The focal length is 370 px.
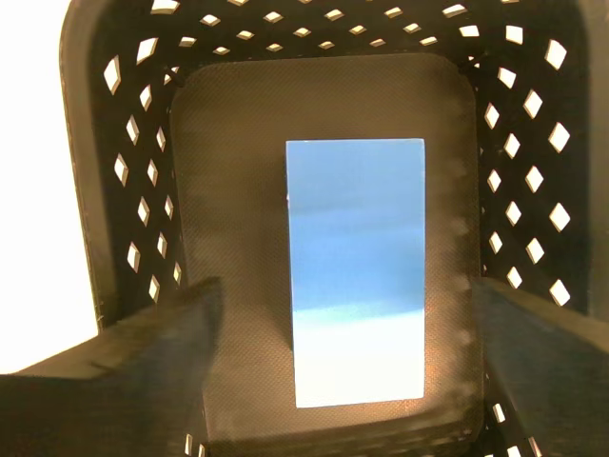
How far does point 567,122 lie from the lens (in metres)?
0.107

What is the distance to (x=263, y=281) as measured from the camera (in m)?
0.151

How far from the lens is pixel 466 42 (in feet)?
0.433

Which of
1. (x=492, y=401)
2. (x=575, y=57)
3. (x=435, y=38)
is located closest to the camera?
(x=575, y=57)

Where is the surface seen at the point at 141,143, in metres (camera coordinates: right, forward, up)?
(-0.053, 0.115, 0.028)

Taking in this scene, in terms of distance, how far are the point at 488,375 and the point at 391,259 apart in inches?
3.57

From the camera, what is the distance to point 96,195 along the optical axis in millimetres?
90

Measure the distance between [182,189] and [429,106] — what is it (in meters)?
0.103

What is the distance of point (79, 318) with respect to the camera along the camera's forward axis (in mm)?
147

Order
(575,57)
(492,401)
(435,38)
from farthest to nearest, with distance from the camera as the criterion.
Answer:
(492,401), (435,38), (575,57)

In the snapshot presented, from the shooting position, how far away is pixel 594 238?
10.4cm

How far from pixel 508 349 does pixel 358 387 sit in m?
0.046

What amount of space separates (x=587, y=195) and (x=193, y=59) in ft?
0.435

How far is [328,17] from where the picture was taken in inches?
4.50

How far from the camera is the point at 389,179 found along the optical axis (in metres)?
0.107

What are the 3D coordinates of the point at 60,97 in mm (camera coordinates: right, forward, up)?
(-93, 137, 50)

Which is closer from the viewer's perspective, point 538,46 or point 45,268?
point 538,46

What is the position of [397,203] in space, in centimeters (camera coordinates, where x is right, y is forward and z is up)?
(2.5, 10.8, 0.8)

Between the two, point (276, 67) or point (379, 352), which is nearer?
point (379, 352)

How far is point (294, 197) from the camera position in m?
0.105

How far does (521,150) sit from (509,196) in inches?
0.68

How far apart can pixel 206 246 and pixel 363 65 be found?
0.308ft
